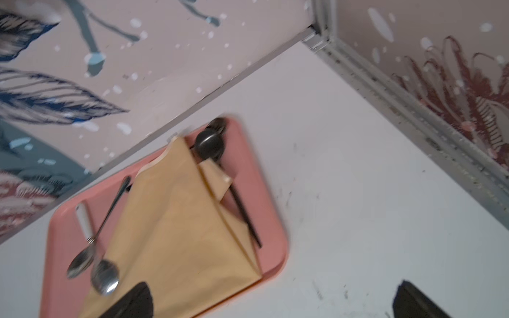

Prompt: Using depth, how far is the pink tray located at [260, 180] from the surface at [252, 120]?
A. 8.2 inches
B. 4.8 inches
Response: B. 4.8 inches

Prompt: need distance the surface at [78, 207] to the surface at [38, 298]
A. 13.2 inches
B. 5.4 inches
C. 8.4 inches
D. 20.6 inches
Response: B. 5.4 inches

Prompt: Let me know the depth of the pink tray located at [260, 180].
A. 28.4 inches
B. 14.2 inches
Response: B. 14.2 inches

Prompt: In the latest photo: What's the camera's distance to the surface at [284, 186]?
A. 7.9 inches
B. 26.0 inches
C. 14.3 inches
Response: C. 14.3 inches

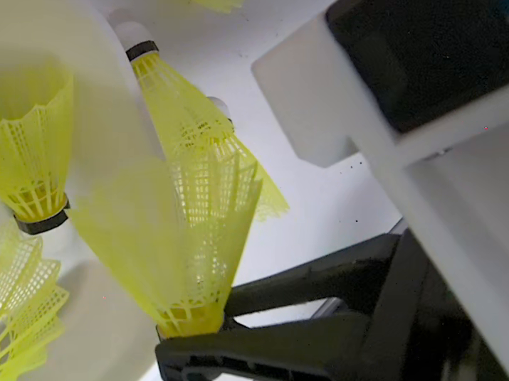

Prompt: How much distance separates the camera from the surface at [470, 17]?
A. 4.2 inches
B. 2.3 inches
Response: A. 4.2 inches

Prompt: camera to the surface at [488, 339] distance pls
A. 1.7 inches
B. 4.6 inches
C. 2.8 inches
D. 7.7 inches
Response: B. 4.6 inches

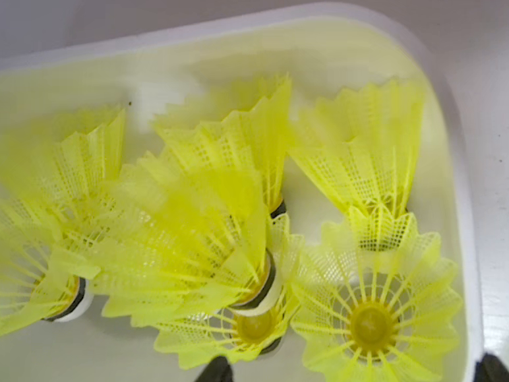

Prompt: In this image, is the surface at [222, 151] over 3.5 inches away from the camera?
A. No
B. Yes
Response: B. Yes

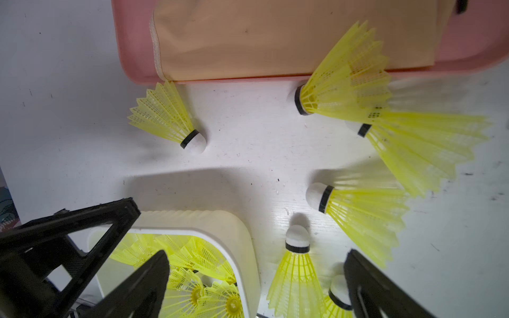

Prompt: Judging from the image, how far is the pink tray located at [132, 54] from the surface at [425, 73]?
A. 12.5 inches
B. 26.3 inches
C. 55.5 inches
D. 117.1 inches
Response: A. 12.5 inches

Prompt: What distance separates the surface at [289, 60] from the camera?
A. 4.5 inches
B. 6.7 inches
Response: B. 6.7 inches

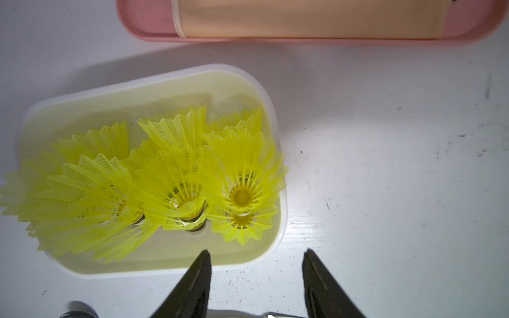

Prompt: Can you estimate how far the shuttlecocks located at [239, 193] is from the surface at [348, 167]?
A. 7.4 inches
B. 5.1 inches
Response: B. 5.1 inches

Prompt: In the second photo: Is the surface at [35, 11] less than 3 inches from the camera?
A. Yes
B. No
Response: B. No

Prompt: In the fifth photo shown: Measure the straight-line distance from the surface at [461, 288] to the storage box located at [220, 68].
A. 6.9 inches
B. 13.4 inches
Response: B. 13.4 inches

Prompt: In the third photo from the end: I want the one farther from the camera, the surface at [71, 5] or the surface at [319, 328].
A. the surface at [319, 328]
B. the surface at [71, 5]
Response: B. the surface at [71, 5]

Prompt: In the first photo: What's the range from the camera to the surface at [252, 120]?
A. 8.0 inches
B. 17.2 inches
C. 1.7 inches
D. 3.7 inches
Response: B. 17.2 inches

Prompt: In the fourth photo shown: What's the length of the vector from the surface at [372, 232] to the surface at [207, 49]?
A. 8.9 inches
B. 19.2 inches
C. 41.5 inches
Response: A. 8.9 inches

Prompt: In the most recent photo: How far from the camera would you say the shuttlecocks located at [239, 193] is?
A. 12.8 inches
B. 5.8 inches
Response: B. 5.8 inches

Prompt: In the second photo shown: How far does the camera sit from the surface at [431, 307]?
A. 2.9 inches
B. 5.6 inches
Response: B. 5.6 inches

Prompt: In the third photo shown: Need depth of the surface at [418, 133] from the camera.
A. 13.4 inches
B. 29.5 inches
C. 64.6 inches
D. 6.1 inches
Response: D. 6.1 inches

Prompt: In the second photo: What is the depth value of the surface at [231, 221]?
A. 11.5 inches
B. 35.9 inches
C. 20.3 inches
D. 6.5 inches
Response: D. 6.5 inches

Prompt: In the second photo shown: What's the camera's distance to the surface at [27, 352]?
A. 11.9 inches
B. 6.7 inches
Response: B. 6.7 inches

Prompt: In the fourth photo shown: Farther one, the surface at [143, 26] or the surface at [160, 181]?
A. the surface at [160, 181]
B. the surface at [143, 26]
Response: A. the surface at [160, 181]

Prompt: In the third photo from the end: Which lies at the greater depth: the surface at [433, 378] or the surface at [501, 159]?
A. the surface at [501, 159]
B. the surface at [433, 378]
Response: A. the surface at [501, 159]

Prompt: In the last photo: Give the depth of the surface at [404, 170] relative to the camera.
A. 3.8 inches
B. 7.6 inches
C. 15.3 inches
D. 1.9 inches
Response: B. 7.6 inches

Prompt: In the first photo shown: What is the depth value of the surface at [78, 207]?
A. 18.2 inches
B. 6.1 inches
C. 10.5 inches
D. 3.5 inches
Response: A. 18.2 inches

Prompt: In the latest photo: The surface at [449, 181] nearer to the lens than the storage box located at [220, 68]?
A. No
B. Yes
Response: A. No

